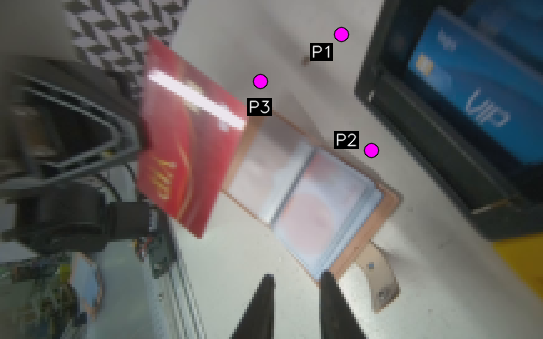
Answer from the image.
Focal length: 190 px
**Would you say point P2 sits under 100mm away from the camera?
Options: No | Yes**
No

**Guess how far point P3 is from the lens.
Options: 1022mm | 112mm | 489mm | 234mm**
234mm

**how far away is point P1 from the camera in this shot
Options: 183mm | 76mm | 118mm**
183mm

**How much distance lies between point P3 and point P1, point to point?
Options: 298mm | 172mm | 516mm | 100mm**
100mm

